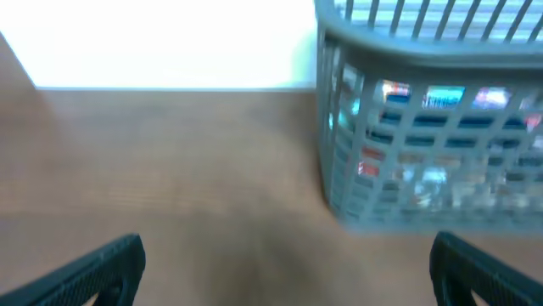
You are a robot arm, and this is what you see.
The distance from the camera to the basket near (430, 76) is 0.184 m.
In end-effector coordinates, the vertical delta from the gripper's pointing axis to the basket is 0.037 m up.
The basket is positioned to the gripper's right.
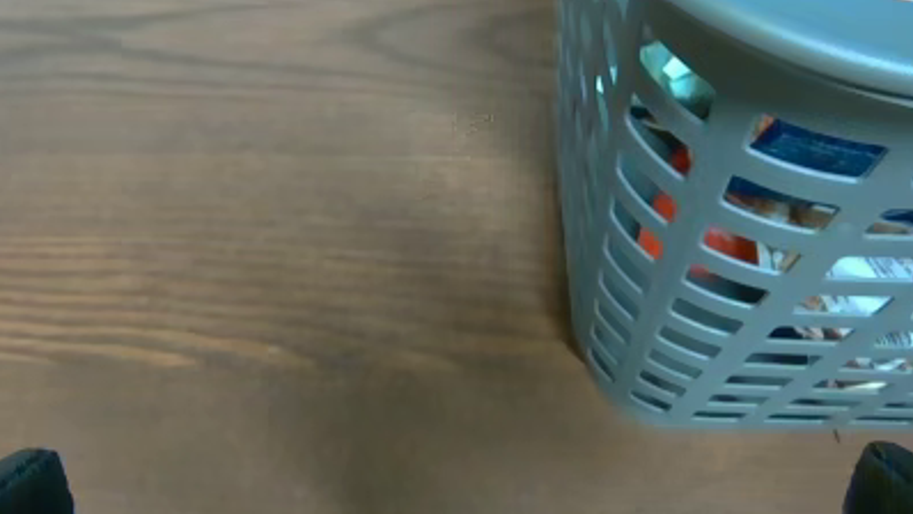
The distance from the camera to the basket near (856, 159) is 0.164 m.
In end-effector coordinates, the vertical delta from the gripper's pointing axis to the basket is 0.014 m up.
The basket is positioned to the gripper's right.
